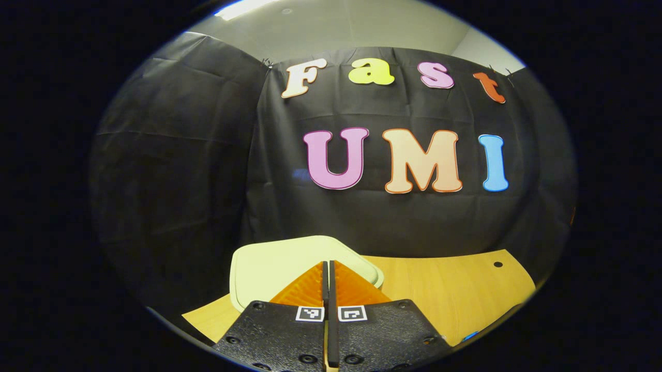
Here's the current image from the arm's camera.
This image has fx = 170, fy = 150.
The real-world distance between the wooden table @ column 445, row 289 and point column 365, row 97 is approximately 94 cm.
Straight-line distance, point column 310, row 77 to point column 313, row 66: 11 cm.
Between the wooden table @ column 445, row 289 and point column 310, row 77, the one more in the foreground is the wooden table @ column 445, row 289.
